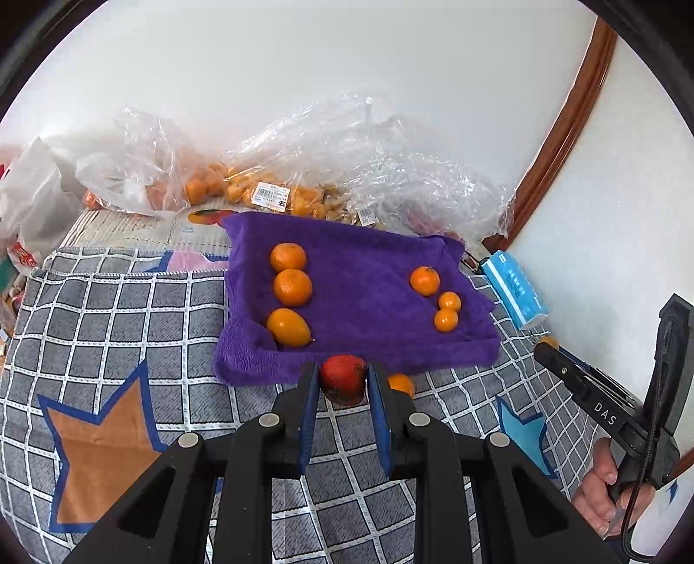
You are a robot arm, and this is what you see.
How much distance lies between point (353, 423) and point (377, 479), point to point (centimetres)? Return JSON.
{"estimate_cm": 5.7}

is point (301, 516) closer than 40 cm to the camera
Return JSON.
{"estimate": true}

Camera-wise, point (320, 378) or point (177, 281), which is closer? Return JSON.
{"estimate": "point (320, 378)"}

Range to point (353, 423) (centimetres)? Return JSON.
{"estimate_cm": 22.3}

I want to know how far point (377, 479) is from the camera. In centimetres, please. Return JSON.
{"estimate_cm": 18.9}

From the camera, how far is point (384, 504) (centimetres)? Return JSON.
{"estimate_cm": 17.3}

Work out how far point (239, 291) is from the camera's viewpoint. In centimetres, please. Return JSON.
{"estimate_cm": 23.0}

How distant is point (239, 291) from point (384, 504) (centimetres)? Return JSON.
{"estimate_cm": 22.6}

